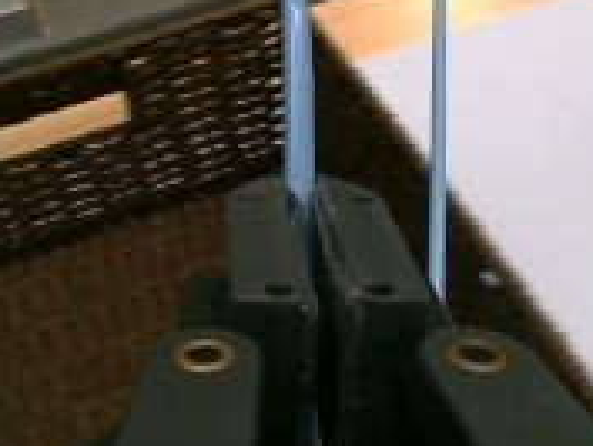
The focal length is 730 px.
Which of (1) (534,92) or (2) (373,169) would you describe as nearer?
(2) (373,169)

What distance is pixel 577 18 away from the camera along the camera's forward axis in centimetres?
52.3

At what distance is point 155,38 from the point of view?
33.8 cm

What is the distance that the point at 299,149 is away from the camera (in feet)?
0.39

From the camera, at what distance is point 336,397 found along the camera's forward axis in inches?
3.34

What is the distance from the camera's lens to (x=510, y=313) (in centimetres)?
25.2

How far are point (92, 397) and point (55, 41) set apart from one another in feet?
4.04

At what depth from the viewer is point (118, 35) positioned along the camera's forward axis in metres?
1.44

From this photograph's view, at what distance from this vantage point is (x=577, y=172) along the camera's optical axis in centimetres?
43.9

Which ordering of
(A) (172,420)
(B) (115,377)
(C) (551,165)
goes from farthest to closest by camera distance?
(C) (551,165) → (B) (115,377) → (A) (172,420)

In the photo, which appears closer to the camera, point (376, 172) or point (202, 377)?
point (202, 377)

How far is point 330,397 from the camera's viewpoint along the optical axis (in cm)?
8.7

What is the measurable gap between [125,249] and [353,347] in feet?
1.09

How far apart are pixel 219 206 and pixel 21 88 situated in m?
0.13

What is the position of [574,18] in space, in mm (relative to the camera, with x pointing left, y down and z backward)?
(-193, -143, -523)

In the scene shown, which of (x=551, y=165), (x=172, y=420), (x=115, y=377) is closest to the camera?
(x=172, y=420)

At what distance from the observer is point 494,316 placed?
0.26m

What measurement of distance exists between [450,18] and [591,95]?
128 millimetres

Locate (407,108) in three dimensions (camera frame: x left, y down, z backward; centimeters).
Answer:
(-7.0, -7.3, -47.4)

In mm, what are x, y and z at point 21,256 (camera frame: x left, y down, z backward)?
(155, 19, -397)

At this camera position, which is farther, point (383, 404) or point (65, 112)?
point (65, 112)

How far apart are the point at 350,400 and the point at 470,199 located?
1.174ft
